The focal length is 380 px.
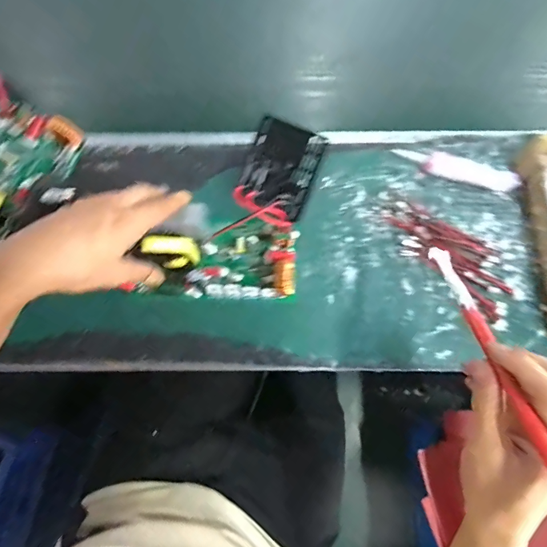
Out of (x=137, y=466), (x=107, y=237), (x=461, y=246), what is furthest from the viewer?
(x=137, y=466)

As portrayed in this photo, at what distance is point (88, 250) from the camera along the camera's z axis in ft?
0.984

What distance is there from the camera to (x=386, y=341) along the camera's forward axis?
405mm

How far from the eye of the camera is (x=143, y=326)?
0.421 m

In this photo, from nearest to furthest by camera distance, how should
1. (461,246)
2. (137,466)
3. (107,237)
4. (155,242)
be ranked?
(107,237) < (155,242) < (461,246) < (137,466)

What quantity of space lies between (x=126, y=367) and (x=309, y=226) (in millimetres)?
260

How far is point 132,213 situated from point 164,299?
0.414ft

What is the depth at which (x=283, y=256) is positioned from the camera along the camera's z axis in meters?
0.402

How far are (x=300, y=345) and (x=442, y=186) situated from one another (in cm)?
25.3

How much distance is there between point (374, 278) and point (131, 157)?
1.096ft

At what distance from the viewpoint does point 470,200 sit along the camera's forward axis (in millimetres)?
441

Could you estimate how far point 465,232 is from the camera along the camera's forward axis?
1.420 ft

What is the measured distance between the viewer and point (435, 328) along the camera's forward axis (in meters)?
0.407

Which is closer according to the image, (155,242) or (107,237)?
(107,237)

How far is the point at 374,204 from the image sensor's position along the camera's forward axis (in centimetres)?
44.3

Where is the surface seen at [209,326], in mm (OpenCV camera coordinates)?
(-71, 59, 417)

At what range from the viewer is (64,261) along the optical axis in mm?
287

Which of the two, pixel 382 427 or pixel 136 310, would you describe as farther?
pixel 382 427

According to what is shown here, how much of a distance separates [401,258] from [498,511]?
9.91 inches

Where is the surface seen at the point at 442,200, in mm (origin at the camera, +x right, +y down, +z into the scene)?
(200, -87, 444)

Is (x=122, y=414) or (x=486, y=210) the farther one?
(x=122, y=414)

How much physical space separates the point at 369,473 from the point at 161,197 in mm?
1044

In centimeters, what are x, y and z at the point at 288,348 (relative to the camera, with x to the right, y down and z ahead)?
(1.6, 8.2, 40.9)
